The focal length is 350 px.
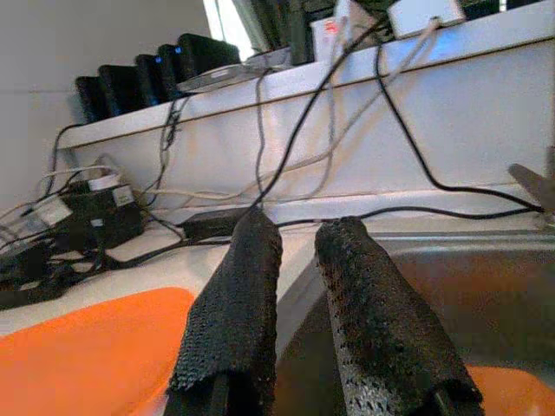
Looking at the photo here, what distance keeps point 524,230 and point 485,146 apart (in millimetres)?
114

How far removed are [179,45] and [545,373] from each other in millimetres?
706

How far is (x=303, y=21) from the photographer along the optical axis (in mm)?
520

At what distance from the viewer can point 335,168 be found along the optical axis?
0.52 metres

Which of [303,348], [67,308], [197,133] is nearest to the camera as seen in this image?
[303,348]

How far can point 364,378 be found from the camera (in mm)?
64

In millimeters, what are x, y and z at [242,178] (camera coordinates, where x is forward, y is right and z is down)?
(592, -56, -44)

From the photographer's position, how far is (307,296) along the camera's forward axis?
349 mm

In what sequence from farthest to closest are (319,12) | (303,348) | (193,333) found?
1. (319,12)
2. (303,348)
3. (193,333)

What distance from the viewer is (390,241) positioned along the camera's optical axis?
0.42m

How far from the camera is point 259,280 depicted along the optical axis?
69mm

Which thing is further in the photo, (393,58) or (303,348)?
(393,58)

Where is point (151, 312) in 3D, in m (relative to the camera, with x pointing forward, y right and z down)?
(0.358, -0.128, 0.112)

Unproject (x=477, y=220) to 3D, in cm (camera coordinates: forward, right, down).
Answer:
(42.6, 25.2, 2.0)

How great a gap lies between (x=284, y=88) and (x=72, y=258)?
1.467ft

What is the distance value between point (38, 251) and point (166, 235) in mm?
202

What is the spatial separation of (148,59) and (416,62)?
0.52 m

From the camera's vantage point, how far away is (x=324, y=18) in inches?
20.04

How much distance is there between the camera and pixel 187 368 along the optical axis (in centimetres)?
5.7

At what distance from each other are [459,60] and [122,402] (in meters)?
0.48

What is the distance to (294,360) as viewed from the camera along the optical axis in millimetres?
284

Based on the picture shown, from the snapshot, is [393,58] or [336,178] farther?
[336,178]

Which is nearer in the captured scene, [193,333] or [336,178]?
[193,333]
